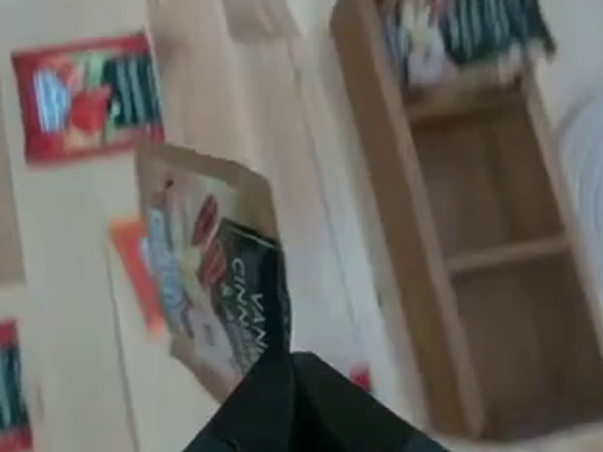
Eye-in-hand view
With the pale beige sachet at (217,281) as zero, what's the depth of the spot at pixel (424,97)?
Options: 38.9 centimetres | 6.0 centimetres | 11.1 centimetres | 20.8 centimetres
20.8 centimetres
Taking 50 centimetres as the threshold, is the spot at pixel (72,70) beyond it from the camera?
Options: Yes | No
No
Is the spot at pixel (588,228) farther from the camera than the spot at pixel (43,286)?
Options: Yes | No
Yes
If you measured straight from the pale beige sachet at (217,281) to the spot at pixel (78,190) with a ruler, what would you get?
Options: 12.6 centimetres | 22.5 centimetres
22.5 centimetres
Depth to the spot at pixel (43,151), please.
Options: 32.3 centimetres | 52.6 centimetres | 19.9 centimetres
32.3 centimetres
